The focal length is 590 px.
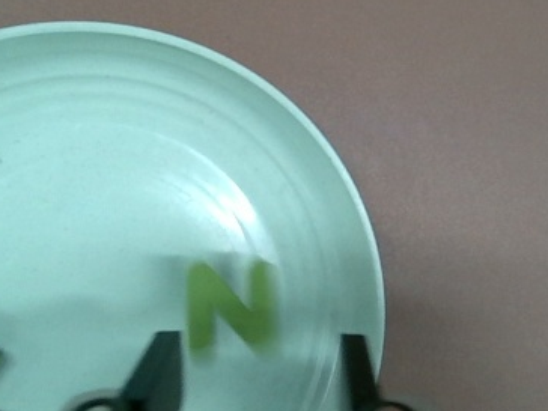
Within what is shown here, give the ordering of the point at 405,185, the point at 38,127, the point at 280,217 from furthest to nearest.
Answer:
1. the point at 405,185
2. the point at 280,217
3. the point at 38,127

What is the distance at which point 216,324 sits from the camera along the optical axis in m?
0.216

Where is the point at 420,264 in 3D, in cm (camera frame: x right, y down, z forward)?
(6.3, 2.5, 25.0)

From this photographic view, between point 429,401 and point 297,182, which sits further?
point 429,401

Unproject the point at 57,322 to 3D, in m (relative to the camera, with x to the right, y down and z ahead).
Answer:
(-0.073, 0.040, 0.204)

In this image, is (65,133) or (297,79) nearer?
(65,133)

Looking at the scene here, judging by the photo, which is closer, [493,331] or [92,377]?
[92,377]

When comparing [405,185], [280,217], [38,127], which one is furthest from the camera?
[405,185]

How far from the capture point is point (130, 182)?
0.208m

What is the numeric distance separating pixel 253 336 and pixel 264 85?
3.59 inches

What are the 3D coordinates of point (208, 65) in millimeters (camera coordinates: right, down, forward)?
(-22, -47, 193)

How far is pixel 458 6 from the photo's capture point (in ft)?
0.819

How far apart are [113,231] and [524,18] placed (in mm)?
204

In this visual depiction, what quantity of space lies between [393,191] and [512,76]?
0.081 metres

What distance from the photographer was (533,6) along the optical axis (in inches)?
10.31

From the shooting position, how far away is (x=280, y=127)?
0.205 m

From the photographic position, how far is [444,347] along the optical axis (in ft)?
0.840

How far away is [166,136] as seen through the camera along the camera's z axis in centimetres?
20.8

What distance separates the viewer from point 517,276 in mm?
266

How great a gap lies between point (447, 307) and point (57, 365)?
0.158 meters

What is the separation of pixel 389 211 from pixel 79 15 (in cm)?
14.2

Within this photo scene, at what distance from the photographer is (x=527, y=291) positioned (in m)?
0.268
